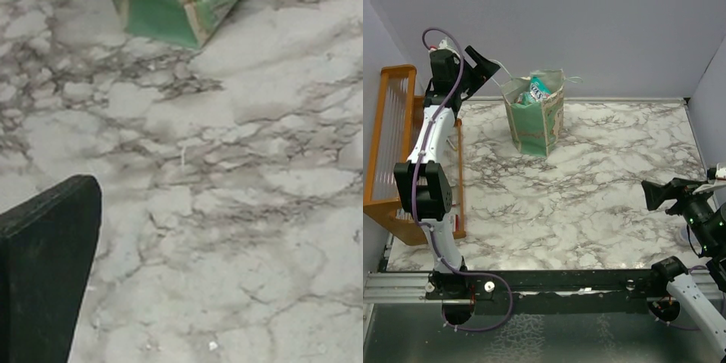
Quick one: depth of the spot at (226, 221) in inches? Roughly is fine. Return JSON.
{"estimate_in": 21}
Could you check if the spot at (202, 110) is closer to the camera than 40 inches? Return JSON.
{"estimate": true}
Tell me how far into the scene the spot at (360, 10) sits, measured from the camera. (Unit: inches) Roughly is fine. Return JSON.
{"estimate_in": 22}
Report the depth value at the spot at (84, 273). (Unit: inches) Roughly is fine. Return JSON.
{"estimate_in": 6}
